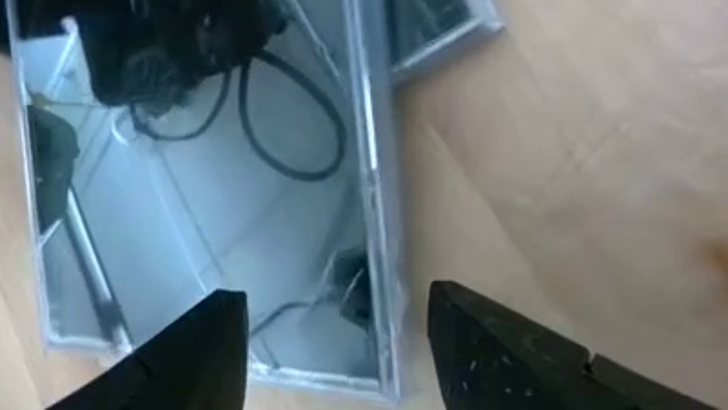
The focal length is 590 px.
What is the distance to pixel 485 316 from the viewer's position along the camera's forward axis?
3.49 inches

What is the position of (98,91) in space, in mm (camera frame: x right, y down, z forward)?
(-71, -30, 151)

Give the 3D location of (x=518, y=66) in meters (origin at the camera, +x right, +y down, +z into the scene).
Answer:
(0.028, -0.025, 0.113)

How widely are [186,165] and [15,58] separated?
0.079 meters

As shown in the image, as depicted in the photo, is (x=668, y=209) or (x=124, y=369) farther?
(x=668, y=209)

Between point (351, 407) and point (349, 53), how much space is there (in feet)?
0.258

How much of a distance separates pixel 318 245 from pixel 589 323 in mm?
53

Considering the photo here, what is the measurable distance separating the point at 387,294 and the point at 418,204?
0.065 ft

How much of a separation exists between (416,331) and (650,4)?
0.073 m

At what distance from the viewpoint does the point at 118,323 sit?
160mm

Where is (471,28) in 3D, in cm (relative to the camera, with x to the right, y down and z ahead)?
(2.0, -3.4, 11.6)

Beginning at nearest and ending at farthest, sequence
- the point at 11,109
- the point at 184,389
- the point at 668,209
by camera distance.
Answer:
1. the point at 184,389
2. the point at 668,209
3. the point at 11,109

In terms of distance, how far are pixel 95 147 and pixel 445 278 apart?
10.0cm

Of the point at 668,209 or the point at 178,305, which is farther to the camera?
the point at 178,305

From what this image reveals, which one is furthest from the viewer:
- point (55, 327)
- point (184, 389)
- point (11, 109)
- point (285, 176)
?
point (11, 109)

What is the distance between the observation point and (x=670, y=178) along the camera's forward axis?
0.333 feet

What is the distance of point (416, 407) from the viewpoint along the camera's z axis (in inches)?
5.04

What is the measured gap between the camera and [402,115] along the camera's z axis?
12.5cm

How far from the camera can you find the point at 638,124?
10.3 cm

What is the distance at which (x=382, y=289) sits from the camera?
12.1 cm

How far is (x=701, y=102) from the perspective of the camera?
0.099 meters

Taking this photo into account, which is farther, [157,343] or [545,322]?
[545,322]

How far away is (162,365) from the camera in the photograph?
0.069 m
